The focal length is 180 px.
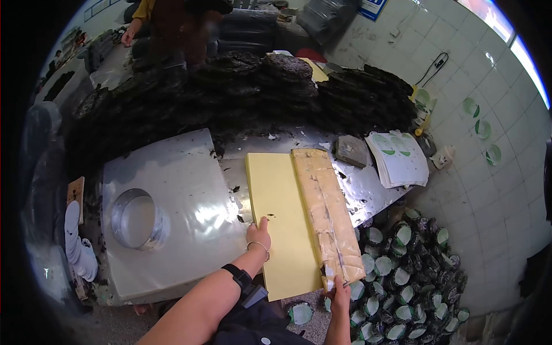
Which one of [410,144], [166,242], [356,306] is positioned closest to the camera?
[166,242]

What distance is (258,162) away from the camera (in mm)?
595

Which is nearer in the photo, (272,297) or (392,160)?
(272,297)

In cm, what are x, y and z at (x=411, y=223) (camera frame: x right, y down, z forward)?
(116.9, 40.7, 137.0)

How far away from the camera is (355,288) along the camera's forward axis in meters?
1.102

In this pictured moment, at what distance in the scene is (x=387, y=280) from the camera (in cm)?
118.5

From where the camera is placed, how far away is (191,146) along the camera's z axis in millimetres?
563

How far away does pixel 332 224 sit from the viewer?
55.5 centimetres

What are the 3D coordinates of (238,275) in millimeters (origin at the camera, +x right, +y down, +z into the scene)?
(-106, 196, 320)

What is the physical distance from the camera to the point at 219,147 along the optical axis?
23.62 inches

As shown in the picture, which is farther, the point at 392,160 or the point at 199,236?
the point at 392,160

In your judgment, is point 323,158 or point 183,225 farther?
point 323,158

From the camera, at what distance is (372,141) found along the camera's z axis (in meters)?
0.867

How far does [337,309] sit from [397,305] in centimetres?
121.7

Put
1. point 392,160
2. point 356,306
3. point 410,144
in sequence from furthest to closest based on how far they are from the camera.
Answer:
1. point 356,306
2. point 410,144
3. point 392,160

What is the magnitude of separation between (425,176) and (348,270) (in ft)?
3.046

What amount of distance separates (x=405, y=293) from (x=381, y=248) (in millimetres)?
499

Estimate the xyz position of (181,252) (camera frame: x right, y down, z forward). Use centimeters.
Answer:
(-31.2, 20.8, 41.3)

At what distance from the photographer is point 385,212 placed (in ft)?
4.612

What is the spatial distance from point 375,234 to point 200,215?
132.1 centimetres

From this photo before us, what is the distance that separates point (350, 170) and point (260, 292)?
60.1 centimetres

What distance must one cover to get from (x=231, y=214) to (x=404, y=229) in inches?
52.77

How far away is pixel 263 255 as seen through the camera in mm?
400
